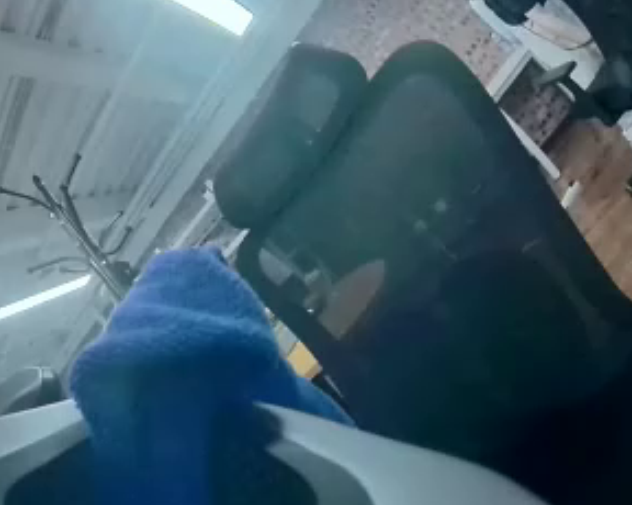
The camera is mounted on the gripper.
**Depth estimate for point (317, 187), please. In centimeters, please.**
57.6 centimeters

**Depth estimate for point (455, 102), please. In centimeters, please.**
44.3 centimeters

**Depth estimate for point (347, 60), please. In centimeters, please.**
45.6 centimeters

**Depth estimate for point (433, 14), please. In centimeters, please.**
247.4 centimeters

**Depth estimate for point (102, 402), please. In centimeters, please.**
6.8 centimeters

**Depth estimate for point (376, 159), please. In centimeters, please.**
52.0 centimeters

